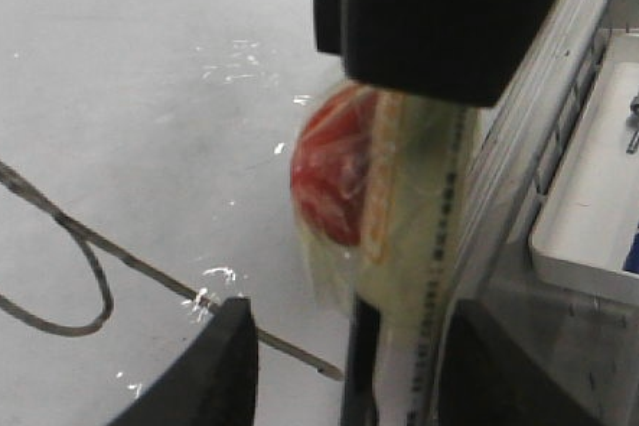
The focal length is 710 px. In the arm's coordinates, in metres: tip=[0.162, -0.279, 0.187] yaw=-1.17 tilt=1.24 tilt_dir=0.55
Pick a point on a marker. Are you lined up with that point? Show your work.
Marker: at (385, 409)
Spot straight below the gripper: (347, 349)
Offset right in the picture ≈ 0.003 m
Offset up in the picture ≈ -0.007 m
Picture right, in the arm's axes = (cos(yaw), sin(yaw)) = (cos(-1.17), sin(-1.17)) = (0.390, -0.921)
Picture up, in the arm's axes = (-sin(yaw), cos(yaw)) = (0.921, 0.390)
Move = offset right × picture right + offset up × picture up = 0.003 × (0.390, -0.921) + (-0.007) × (0.921, 0.390) = (-0.005, -0.005) m
New position = tip + move = (0.162, -0.279) + (-0.005, -0.005) = (0.157, -0.284) m
Length of the move = √((-0.005)² + (-0.005)²) = 0.007 m
Lined up (within 0.02 m)? 0.007 < 0.02, so yes
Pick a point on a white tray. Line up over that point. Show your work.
White tray: at (580, 236)
Spot straight below the gripper: (347, 349)
Offset right in the picture ≈ 0.050 m
Offset up in the picture ≈ 0.217 m
Picture right, in the arm's axes = (cos(yaw), sin(yaw)) = (cos(-1.17), sin(-1.17)) = (0.390, -0.921)
Picture up, in the arm's axes = (-sin(yaw), cos(yaw)) = (0.921, 0.390)
Move = offset right × picture right + offset up × picture up = 0.050 × (0.390, -0.921) + 0.217 × (0.921, 0.390) = (0.219, 0.039) m
New position = tip + move = (0.162, -0.279) + (0.219, 0.039) = (0.381, -0.240) m
Length of the move = √(0.219² + 0.039²) = 0.222 m
Lined up before the move (within 0.02 m)? 0.222 ≥ 0.02, so no
